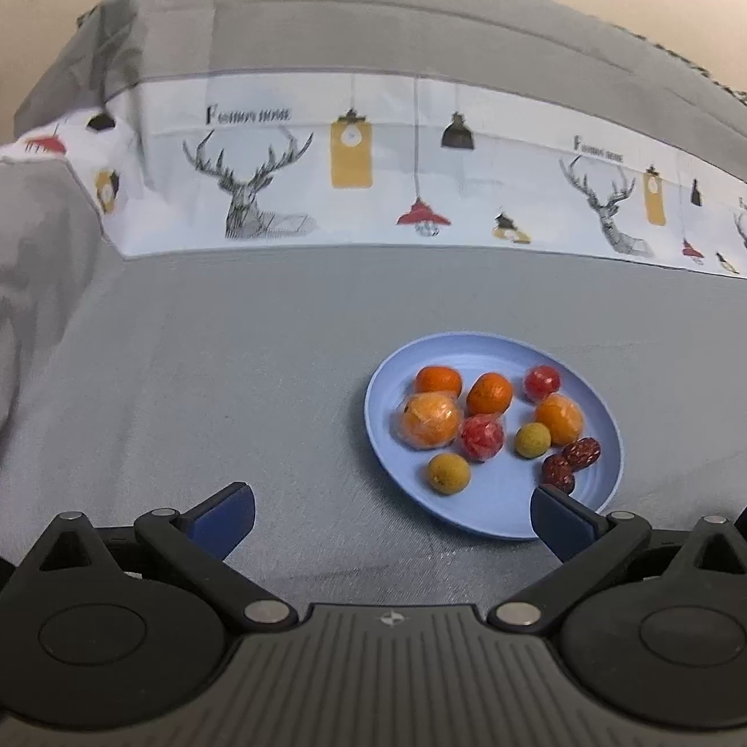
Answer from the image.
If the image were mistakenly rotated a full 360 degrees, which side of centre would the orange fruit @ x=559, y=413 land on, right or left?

Right.

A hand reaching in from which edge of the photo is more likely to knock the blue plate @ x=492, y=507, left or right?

Right.

